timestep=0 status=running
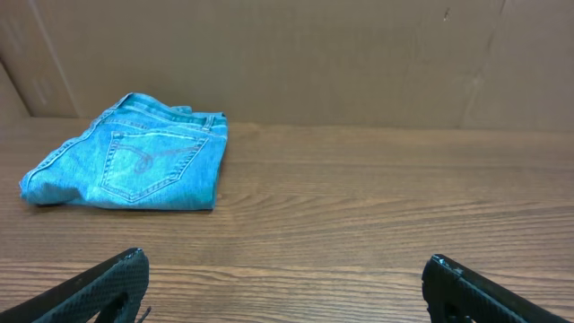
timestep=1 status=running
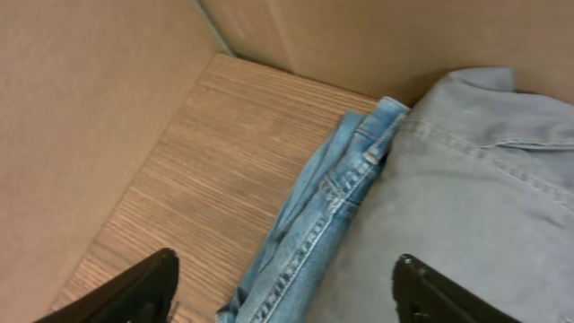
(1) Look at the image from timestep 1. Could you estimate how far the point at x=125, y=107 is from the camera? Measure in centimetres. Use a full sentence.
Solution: The distance between the camera and the point at x=125, y=107 comes out to 30.4cm.
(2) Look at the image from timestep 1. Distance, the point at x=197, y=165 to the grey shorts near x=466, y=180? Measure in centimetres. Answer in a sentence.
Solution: In the real scene, the point at x=197, y=165 and the grey shorts near x=466, y=180 are separated by 26.8cm, point to point.
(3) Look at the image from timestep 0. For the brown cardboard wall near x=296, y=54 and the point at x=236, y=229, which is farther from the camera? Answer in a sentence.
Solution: Depth comparison of the brown cardboard wall near x=296, y=54 and the point at x=236, y=229: the farther is the brown cardboard wall near x=296, y=54.
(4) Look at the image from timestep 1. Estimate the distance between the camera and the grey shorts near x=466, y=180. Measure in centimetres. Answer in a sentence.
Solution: The distance from the camera to the grey shorts near x=466, y=180 is 19.6cm.
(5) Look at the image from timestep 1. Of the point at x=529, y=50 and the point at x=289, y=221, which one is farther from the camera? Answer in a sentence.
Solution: Of the point at x=289, y=221 and the point at x=529, y=50, the one with the larger depth is the point at x=289, y=221.
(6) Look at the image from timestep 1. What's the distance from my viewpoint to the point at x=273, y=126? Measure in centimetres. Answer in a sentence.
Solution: Along the camera's viewing axis, the point at x=273, y=126 is 34.0cm out.
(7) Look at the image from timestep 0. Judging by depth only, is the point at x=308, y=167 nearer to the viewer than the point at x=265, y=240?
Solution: No
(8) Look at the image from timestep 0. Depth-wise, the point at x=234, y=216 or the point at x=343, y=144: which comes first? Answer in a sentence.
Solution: Between the point at x=234, y=216 and the point at x=343, y=144, the one closer to the camera is the point at x=234, y=216.
